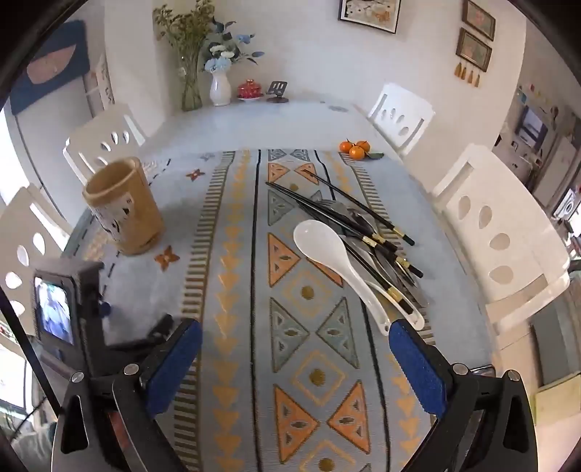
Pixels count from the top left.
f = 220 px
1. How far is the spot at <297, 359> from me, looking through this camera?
The spot at <297, 359> sits about 0.216m away.
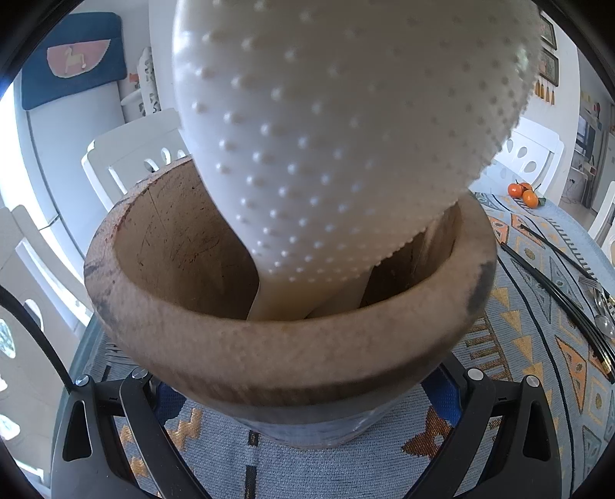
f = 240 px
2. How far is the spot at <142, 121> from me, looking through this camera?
The spot at <142, 121> sits about 0.358m away.
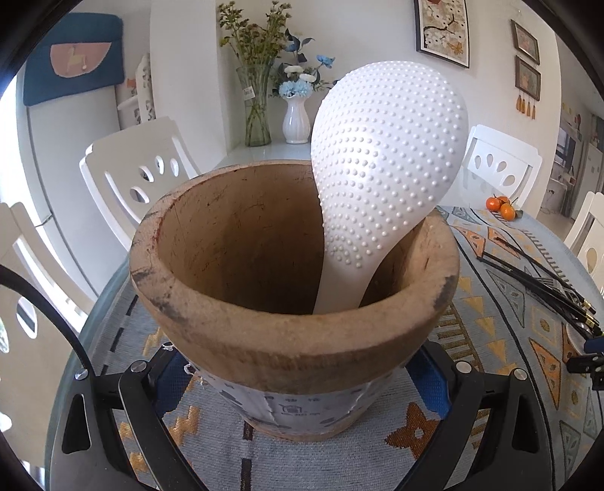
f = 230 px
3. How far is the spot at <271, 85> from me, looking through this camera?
The spot at <271, 85> sits about 0.639m away.
